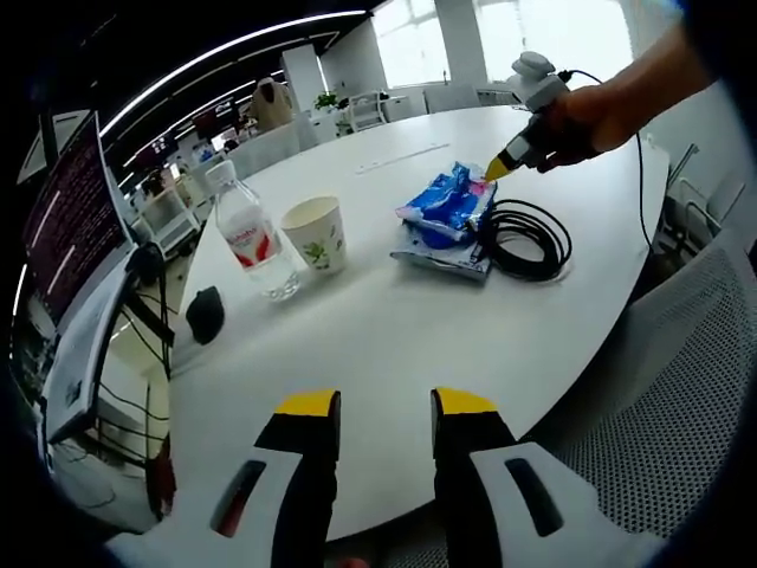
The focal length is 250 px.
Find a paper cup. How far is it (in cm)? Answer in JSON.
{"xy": [311, 224], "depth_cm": 24.7}
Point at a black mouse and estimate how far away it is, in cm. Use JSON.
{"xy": [206, 308], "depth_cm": 27.4}
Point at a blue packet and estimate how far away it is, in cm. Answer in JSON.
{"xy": [455, 200], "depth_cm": 30.4}
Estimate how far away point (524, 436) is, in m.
0.135
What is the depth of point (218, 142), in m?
2.364
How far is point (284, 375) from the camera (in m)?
0.214
